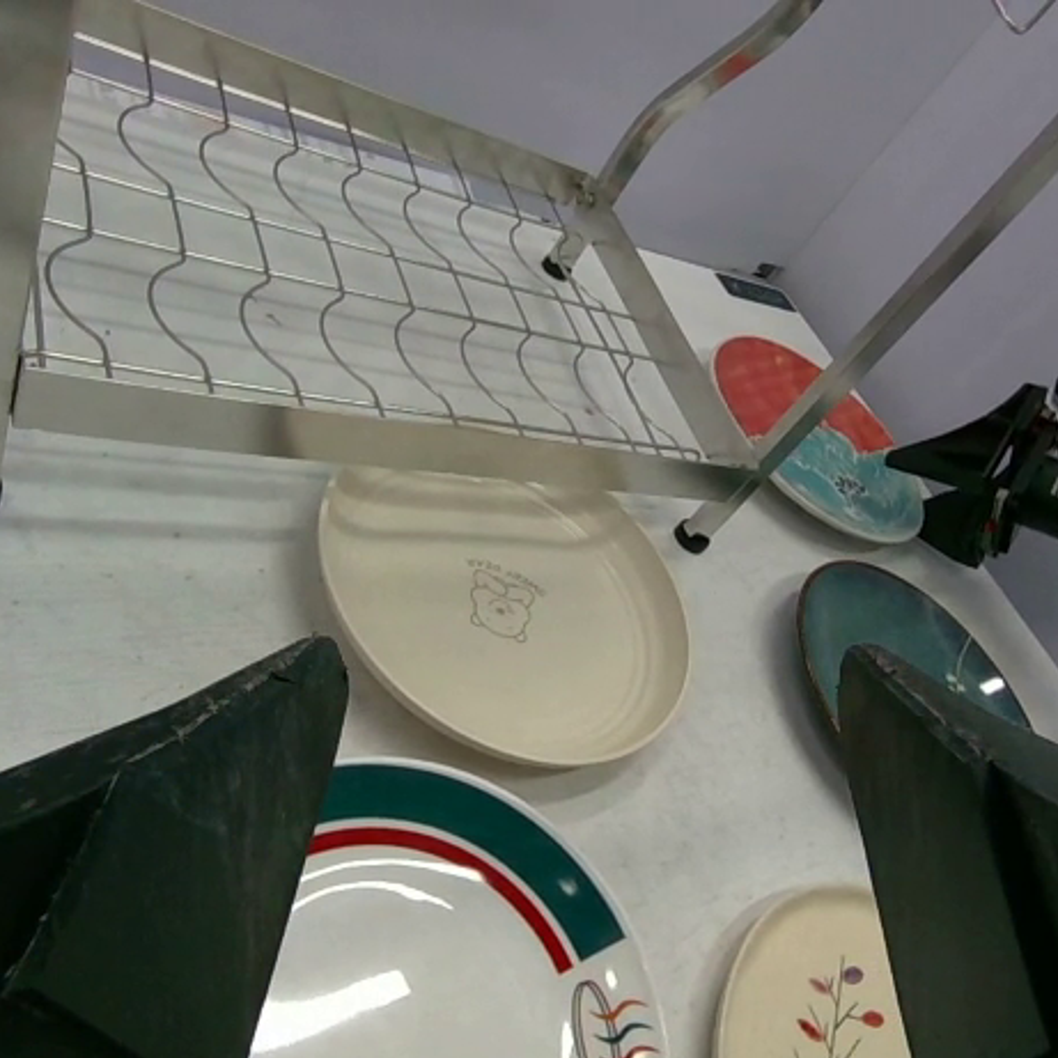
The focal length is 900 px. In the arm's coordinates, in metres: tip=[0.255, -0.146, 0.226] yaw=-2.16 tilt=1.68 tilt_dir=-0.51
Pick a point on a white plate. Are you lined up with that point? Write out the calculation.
White plate: pixel (811, 1031)
Going straight down, the gripper lands at: (217, 1043)
Gap right in the image ~ 0.240 m
Gap up in the image ~ 0.048 m
Image right, in the arm's axes = (cos(yaw), sin(yaw)) = (cos(-2.16), sin(-2.16)) = (-0.556, -0.831)
Image up, in the arm's axes = (-sin(yaw), cos(yaw)) = (0.831, -0.556)
Move = gap right * image right + gap up * image up = 0.240 * (-0.556, -0.831) + 0.048 * (0.831, -0.556) = (-0.094, -0.226) m
Target = tip + move = (0.255, -0.146) + (-0.094, -0.226) = (0.161, -0.372) m
Distance to move = sqrt((-0.094)**2 + (-0.226)**2) = 0.245 m
Lined up (within 0.02 m)? 0.245 >= 0.02, so no
